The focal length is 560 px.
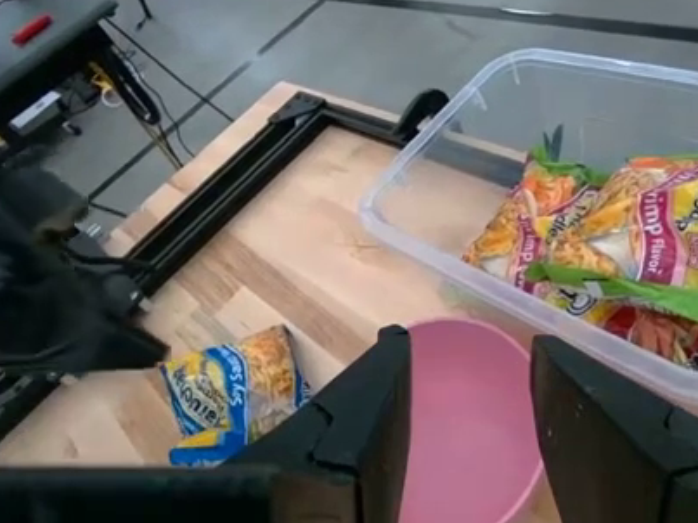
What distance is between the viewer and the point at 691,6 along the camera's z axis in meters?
1.911

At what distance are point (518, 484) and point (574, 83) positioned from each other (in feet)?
0.897

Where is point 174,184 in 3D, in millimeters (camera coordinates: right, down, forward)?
(-235, -105, 803)

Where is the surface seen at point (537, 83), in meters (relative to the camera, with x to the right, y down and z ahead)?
(0.141, -0.133, 0.406)

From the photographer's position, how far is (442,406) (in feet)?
1.309

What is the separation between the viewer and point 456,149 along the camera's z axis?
16.08 inches

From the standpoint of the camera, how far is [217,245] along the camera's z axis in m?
0.686

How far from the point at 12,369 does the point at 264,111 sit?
21.88 inches

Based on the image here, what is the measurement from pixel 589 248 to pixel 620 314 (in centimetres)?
4.2

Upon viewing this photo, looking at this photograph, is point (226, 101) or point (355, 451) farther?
point (226, 101)

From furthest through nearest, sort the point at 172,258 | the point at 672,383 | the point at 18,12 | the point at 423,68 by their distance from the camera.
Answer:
the point at 423,68
the point at 18,12
the point at 172,258
the point at 672,383

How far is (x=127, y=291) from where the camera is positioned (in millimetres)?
662

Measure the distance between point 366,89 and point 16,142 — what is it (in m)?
2.205

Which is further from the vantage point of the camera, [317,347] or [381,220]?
[317,347]

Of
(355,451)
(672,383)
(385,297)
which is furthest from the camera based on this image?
(385,297)

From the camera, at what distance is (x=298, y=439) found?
0.066 m

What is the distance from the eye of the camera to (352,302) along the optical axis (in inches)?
21.04

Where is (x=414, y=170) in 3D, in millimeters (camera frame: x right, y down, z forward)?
(46, -63, 388)

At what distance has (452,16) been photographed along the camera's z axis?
256.6cm

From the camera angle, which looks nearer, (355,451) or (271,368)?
(355,451)

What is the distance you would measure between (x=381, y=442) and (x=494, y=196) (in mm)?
489

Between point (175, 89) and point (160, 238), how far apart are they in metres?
2.883

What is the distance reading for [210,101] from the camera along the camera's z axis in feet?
9.986
